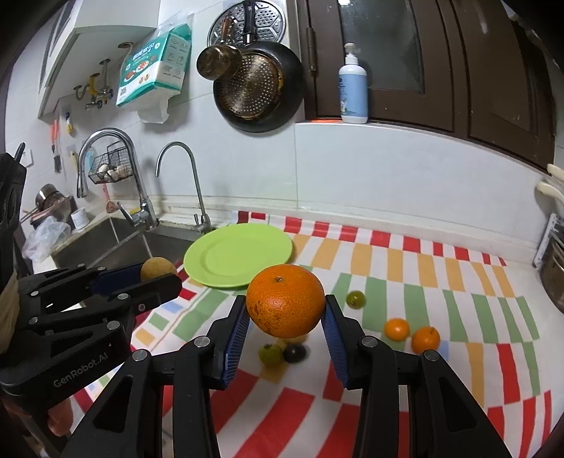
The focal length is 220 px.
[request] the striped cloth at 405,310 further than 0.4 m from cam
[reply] No
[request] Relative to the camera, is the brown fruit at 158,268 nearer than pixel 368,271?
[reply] Yes
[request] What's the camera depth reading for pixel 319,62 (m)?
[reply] Around 0.373 m.
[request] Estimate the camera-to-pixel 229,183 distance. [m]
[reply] I'd say 0.561 m.
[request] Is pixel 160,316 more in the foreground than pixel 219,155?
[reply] Yes
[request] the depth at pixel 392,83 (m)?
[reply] I'd say 0.351 m.
